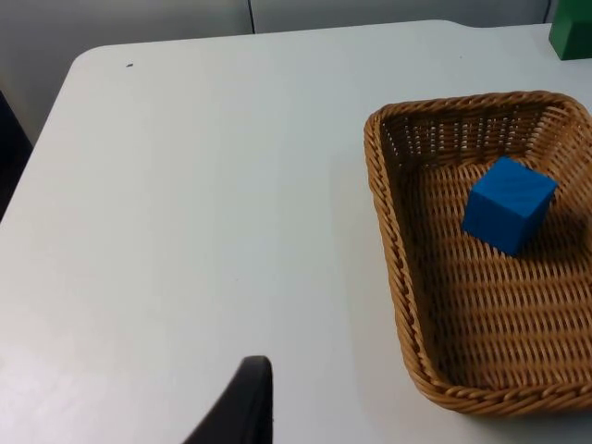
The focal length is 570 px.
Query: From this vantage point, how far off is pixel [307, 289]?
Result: 18.9 in
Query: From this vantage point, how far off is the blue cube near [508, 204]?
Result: 17.3 in
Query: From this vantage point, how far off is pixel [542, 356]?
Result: 16.4 in
